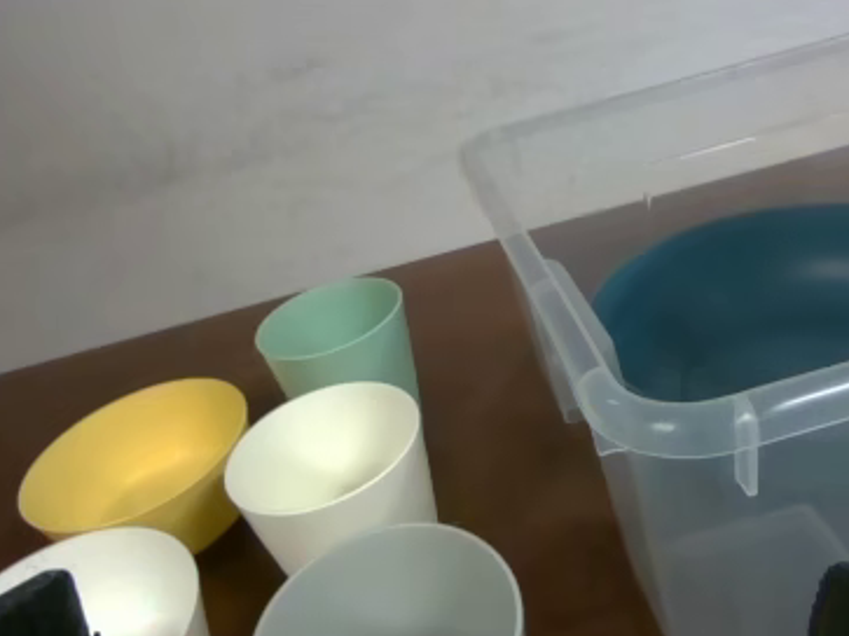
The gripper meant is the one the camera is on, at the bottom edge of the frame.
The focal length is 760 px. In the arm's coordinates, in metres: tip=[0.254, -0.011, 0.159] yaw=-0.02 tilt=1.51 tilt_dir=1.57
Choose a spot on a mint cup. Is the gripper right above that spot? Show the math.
Mint cup: pixel (333, 316)
Where the gripper would land: below the image
Offset right in the image ≈ -0.090 m
Offset up in the image ≈ 0.288 m
Image right, in the arm's axes = (cos(yaw), sin(yaw)) = (cos(-0.02), sin(-0.02)) = (1.000, -0.020)
Image up, in the arm's axes = (-sin(yaw), cos(yaw)) = (0.020, 1.000)
Move = offset right × image right + offset up × image up = -0.090 × (1.000, -0.020) + 0.288 × (0.020, 1.000) = (-0.084, 0.290) m
Goal = tip + move = (0.254, -0.011) + (-0.084, 0.290) = (0.170, 0.279) m
Length of the move = √((-0.084)² + 0.290²) = 0.302 m
Lined up (within 0.02 m)? 0.302 ≥ 0.02, so no
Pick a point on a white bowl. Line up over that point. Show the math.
White bowl: pixel (132, 564)
Where the gripper would land: below the image
Offset right in the image ≈ -0.176 m
Offset up in the image ≈ 0.170 m
Image right, in the arm's axes = (cos(yaw), sin(yaw)) = (cos(-0.02), sin(-0.02)) = (1.000, -0.020)
Image up, in the arm's axes = (-sin(yaw), cos(yaw)) = (0.020, 1.000)
Move = offset right × image right + offset up × image up = -0.176 × (1.000, -0.020) + 0.170 × (0.020, 1.000) = (-0.173, 0.174) m
Goal = tip + move = (0.254, -0.011) + (-0.173, 0.174) = (0.081, 0.163) m
Length of the move = √((-0.173)² + 0.174²) = 0.245 m
Lined up before the move (within 0.02 m)? 0.245 ≥ 0.02, so no
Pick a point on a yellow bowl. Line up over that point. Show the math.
Yellow bowl: pixel (125, 471)
Where the gripper would land: below the image
Offset right in the image ≈ -0.230 m
Offset up in the image ≈ 0.270 m
Image right, in the arm's axes = (cos(yaw), sin(yaw)) = (cos(-0.02), sin(-0.02)) = (1.000, -0.020)
Image up, in the arm's axes = (-sin(yaw), cos(yaw)) = (0.020, 1.000)
Move = offset right × image right + offset up × image up = -0.230 × (1.000, -0.020) + 0.270 × (0.020, 1.000) = (-0.225, 0.275) m
Goal = tip + move = (0.254, -0.011) + (-0.225, 0.275) = (0.029, 0.264) m
Length of the move = √((-0.225)² + 0.275²) = 0.355 m
Lined up before the move (within 0.02 m)? 0.355 ≥ 0.02, so no
